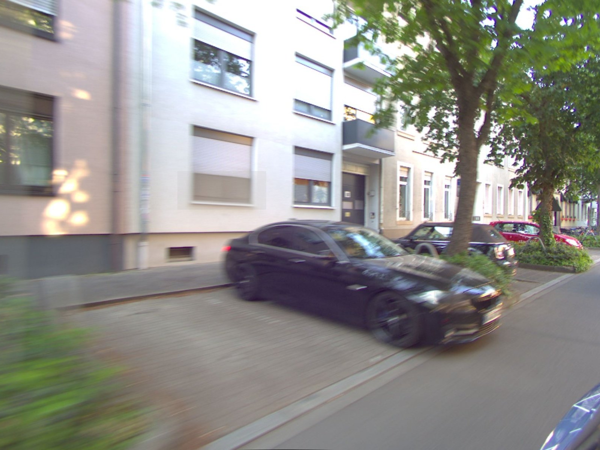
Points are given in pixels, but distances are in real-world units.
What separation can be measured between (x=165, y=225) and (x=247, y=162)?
3.11 meters

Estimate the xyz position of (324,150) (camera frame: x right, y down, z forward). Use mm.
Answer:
(854, -2565, 13293)

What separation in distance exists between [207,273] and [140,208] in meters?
2.16

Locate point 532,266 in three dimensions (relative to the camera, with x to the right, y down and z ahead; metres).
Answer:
(7.16, 1.24, 11.75)

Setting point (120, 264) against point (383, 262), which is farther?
point (120, 264)

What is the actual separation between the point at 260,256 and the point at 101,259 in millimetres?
4052

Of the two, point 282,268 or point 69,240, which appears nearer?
point 282,268

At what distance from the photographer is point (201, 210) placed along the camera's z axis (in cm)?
974

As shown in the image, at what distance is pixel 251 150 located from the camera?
11.0 metres

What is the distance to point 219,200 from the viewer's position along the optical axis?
33.0ft

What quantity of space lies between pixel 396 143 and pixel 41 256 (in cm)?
1409

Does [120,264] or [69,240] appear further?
[120,264]

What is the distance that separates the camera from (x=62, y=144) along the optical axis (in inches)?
290

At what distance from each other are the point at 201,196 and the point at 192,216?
0.61 meters

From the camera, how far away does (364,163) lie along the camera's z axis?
15973mm

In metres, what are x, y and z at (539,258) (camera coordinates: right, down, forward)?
(7.65, 1.02, 12.22)

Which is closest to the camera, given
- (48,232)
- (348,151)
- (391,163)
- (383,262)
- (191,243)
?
(383,262)

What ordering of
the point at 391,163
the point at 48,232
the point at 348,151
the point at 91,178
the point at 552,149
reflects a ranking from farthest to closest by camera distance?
the point at 391,163, the point at 348,151, the point at 552,149, the point at 91,178, the point at 48,232

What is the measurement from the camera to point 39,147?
761 cm

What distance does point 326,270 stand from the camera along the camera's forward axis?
5329mm

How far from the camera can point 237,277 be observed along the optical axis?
6.70 m

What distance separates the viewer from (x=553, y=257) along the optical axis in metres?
11.9

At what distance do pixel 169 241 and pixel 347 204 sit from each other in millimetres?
8112
